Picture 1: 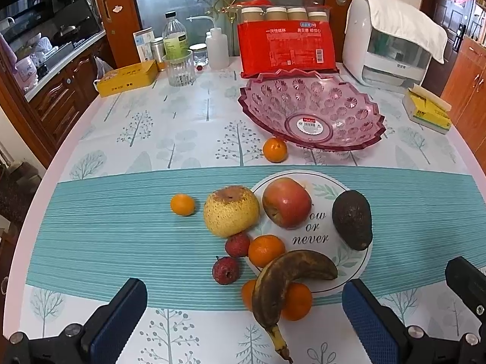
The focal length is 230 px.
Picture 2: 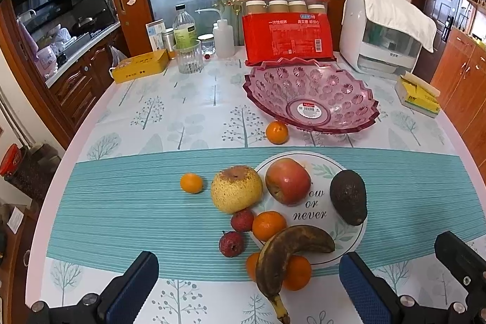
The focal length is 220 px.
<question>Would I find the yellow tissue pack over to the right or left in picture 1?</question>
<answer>Right</answer>
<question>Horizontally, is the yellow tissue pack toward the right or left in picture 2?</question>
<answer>Right</answer>
